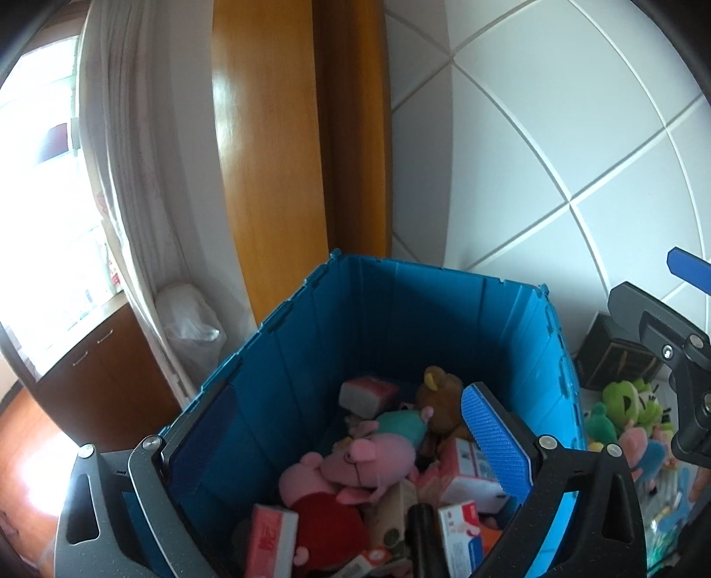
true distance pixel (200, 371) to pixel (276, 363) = 0.948 meters.
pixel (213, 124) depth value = 0.736 meters.
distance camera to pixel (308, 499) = 0.284 meters.
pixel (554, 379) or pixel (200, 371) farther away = Pixel (200, 371).
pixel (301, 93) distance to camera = 0.424 meters.
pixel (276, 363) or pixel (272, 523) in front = Pixel (272, 523).
